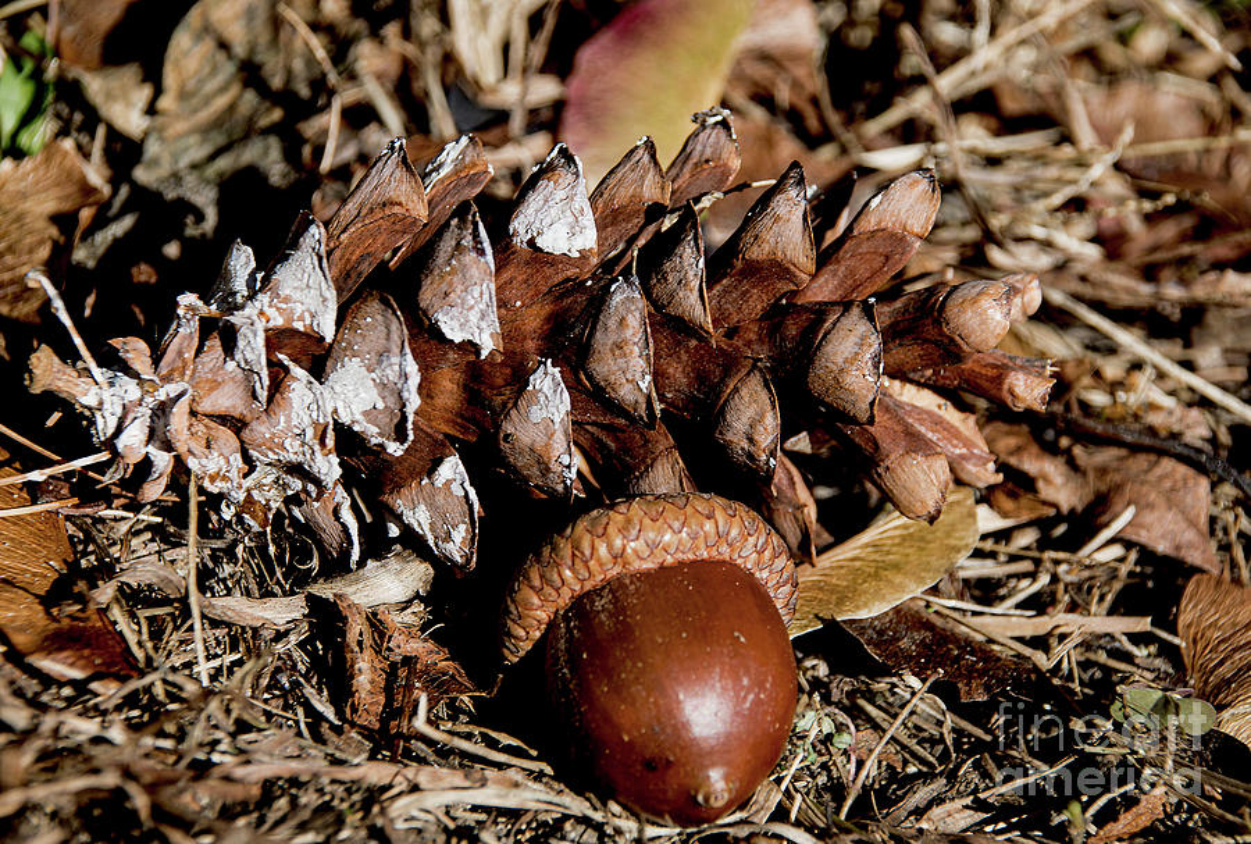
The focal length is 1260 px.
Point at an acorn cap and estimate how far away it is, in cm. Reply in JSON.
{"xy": [644, 551], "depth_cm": 11.7}
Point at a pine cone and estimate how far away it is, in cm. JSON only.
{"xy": [567, 346], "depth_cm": 11.5}
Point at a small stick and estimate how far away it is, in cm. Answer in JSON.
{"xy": [193, 584], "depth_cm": 11.6}
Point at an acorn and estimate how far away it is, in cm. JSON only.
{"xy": [663, 650], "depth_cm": 11.2}
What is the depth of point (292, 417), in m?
0.112
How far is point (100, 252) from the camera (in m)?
0.137
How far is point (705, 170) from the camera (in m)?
0.125
